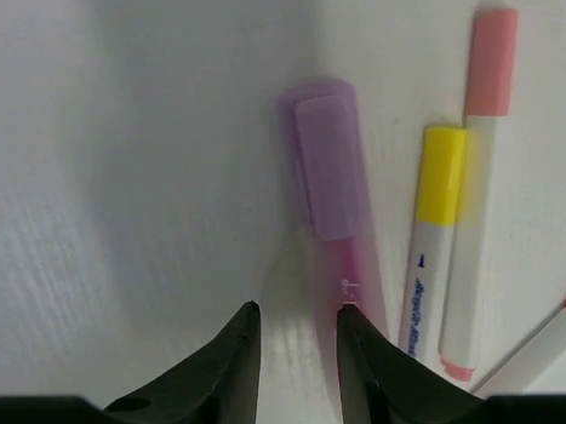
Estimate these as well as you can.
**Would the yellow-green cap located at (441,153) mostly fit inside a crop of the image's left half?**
No.

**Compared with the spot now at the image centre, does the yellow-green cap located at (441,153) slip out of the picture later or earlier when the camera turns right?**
Later.

